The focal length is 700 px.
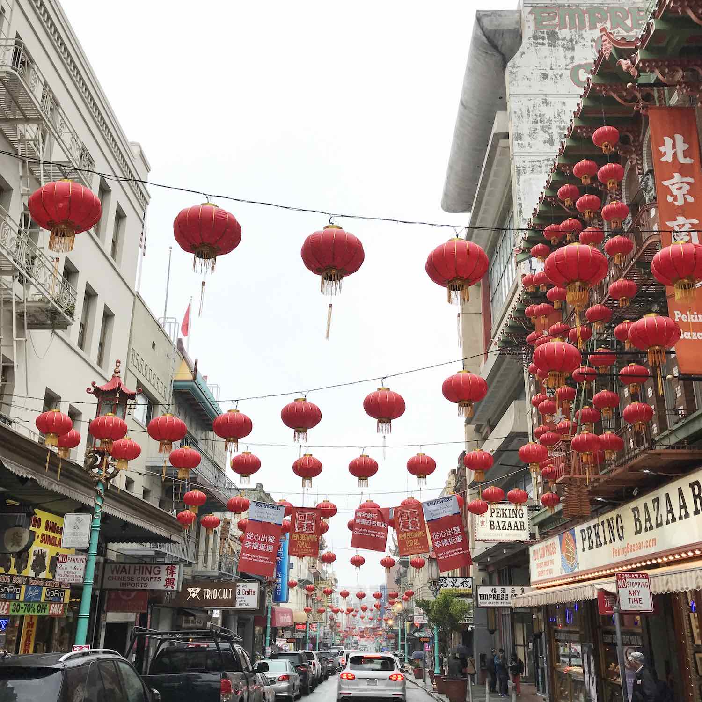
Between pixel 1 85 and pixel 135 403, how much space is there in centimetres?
1289

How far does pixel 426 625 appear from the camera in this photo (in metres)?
51.9

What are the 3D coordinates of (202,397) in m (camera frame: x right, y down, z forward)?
(-7.52, 2.36, 35.28)

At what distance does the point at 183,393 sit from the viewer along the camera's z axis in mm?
34562

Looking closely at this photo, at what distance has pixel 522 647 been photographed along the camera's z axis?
31781 millimetres

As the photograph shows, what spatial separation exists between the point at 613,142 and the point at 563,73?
2305 centimetres

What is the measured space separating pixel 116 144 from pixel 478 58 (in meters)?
21.6

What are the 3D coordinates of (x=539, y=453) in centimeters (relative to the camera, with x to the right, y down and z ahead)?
(500, 271, 1845)

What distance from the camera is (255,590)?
3100 centimetres

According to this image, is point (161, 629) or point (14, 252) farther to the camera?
point (161, 629)

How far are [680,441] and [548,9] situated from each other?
105ft

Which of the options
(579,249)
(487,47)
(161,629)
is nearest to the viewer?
(579,249)

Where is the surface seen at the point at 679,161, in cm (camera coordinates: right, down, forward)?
(620, -358, 1310)

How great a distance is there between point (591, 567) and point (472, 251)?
10.1m

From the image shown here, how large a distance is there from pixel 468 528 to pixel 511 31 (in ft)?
97.2

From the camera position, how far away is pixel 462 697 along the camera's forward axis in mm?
25062

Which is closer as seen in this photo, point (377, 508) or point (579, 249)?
point (579, 249)

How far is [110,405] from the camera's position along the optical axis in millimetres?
16609

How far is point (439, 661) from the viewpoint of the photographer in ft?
160

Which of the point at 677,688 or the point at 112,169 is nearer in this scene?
the point at 677,688

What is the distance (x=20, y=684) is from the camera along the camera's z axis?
20.9 feet

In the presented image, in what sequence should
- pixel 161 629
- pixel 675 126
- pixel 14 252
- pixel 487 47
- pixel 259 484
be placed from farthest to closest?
pixel 259 484 → pixel 487 47 → pixel 161 629 → pixel 14 252 → pixel 675 126

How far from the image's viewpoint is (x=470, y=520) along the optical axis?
131 ft
